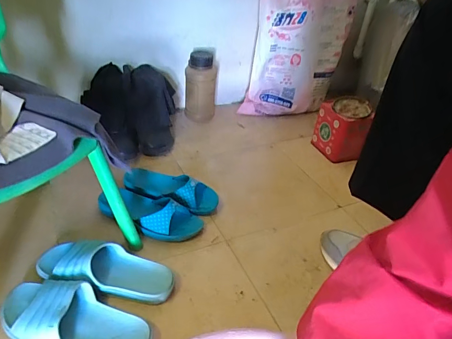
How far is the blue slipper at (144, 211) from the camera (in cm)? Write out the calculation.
Edges: (98, 205), (203, 227)
True size parallel to the image plane: about 22.0 cm
Apparent size = sqrt((203 - 98)^2 + (227 - 205)^2) = 107 px
Focal length: about 360 px
Distance = focal length * true size / apparent size = 360 * 22.0 / 107 = 74.0 cm
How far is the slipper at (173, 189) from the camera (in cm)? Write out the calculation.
Edges: (126, 172), (218, 205)
True size parallel to the image plane: about 21.6 cm
Apparent size = sqrt((218 - 126)^2 + (205 - 172)^2) = 98 px
Distance = focal length * true size / apparent size = 360 * 21.6 / 98 = 79.3 cm
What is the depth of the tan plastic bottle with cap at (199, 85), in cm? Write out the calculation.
Edges: (201, 48), (200, 122)
True size parallel to the image plane: about 21.8 cm
Apparent size = sqrt((201 - 200)^2 + (122 - 48)^2) = 74 px
Distance = focal length * true size / apparent size = 360 * 21.8 / 74 = 106.1 cm
